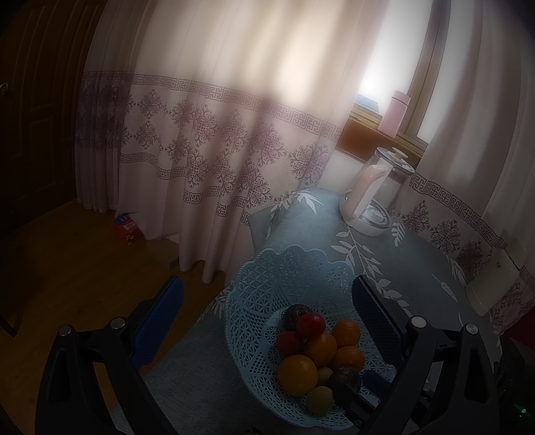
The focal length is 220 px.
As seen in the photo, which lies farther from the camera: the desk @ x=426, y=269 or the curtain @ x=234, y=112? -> The curtain
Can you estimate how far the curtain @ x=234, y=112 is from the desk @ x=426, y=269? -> 0.747 meters
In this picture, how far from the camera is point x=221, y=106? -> 0.636 meters
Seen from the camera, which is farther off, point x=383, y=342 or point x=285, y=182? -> Point x=285, y=182
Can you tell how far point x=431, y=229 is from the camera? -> 0.599 meters
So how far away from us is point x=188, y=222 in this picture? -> 0.867 meters
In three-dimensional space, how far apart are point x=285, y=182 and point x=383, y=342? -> 0.647 meters
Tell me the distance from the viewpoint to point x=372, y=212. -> 0.507 meters
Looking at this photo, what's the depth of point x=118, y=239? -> 1.061 meters
